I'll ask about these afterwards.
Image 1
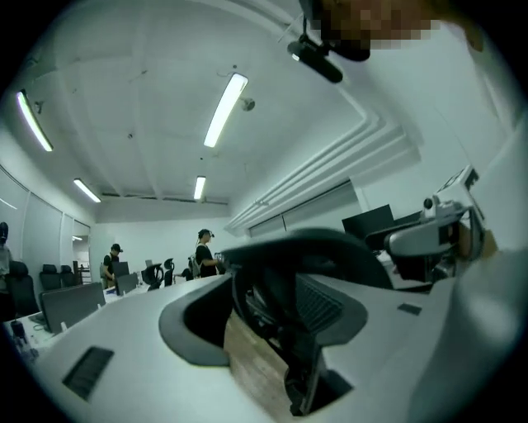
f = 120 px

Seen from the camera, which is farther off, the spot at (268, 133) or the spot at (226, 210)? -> the spot at (226, 210)
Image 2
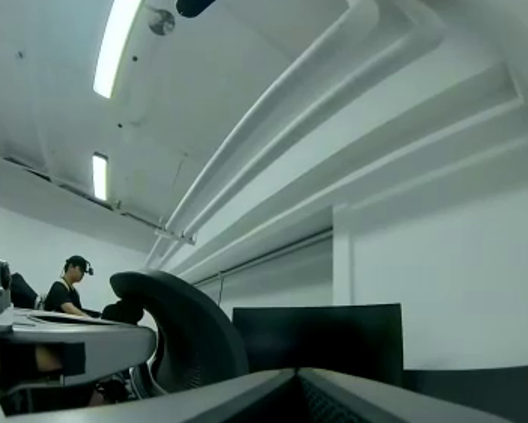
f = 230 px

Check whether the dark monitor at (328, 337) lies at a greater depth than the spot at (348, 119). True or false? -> false
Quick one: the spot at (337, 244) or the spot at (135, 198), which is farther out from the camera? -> the spot at (135, 198)
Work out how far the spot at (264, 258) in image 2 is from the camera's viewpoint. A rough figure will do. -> 1.8 m
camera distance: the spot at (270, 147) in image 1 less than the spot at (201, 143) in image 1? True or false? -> false
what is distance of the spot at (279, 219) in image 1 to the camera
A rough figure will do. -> 3.0 m
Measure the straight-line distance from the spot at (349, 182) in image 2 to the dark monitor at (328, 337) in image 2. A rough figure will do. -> 0.7 m
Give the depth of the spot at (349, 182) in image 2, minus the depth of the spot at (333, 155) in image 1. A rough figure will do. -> -0.3 m
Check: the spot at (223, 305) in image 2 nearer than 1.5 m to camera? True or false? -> false
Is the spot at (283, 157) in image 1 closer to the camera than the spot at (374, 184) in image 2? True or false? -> false
